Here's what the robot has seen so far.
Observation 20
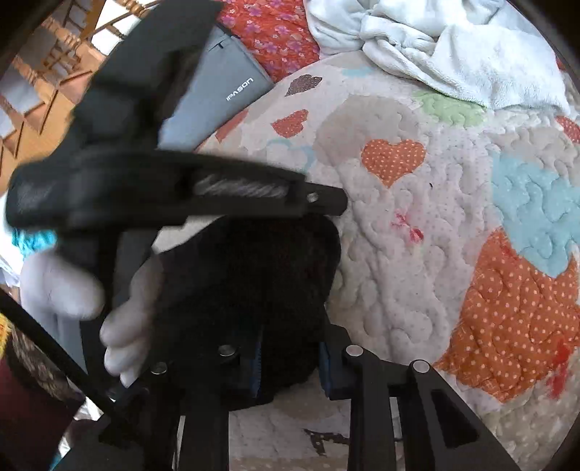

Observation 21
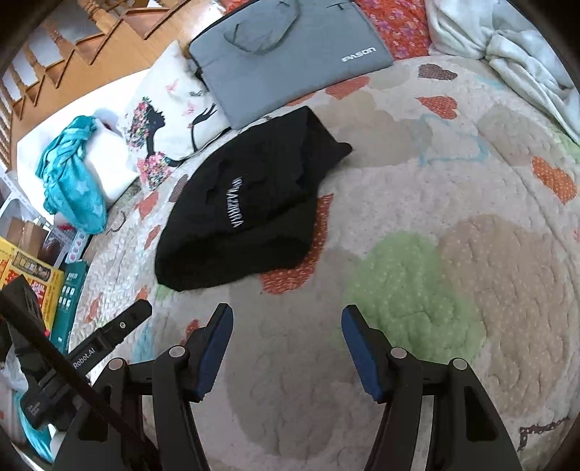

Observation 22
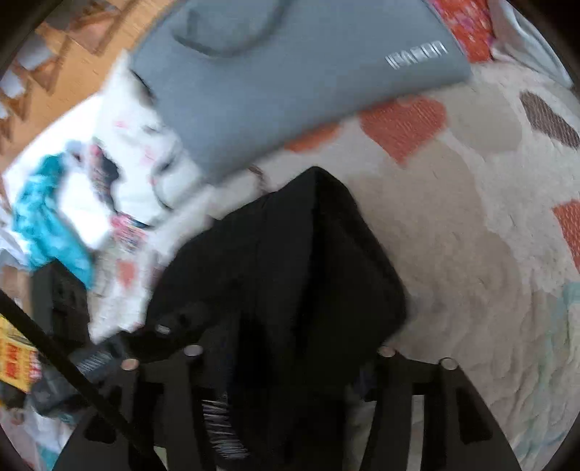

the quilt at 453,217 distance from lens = 4.2 inches
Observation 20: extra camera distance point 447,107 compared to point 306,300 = 1.2 inches
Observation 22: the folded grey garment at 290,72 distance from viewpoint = 7.2 inches
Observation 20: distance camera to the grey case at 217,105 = 15.8 inches
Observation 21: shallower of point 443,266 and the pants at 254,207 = point 443,266
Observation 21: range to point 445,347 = 3.3 inches
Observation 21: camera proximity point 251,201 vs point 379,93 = point 251,201
